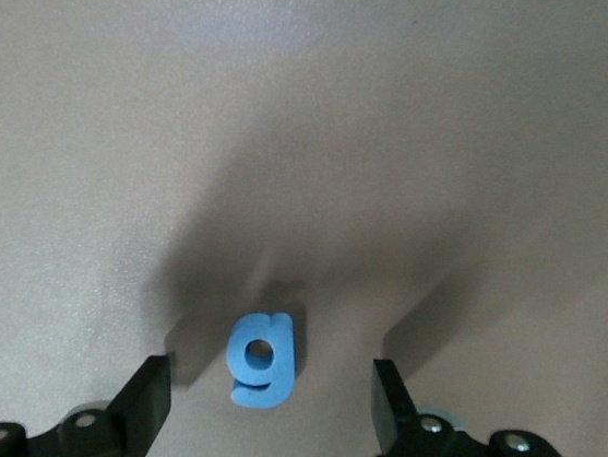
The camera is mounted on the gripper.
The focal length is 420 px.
Of pixel [510, 67] and pixel [301, 352], which one is farther from the camera?
Pixel [301, 352]
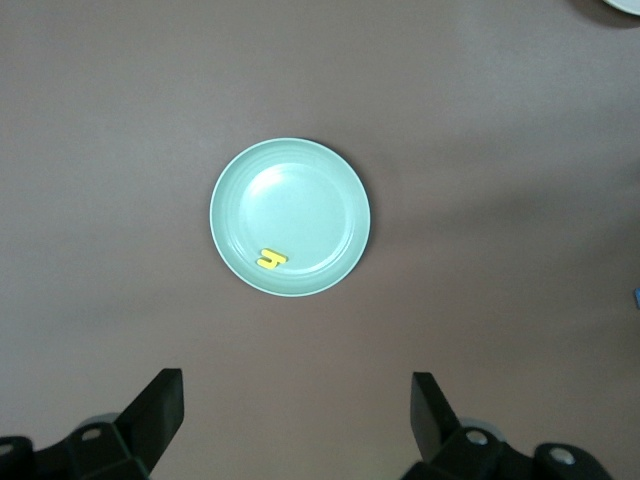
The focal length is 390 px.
Of pixel [472, 360] and pixel [19, 448], which one is farther from the camera?
Pixel [472, 360]
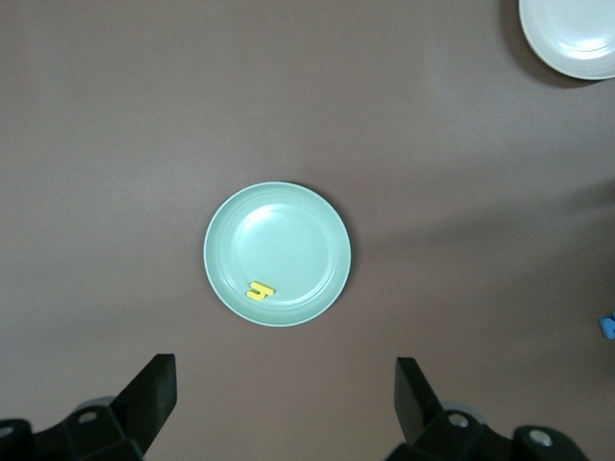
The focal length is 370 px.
Of pixel [523, 446] and pixel [12, 288], which one is farther from the camera?
Pixel [12, 288]
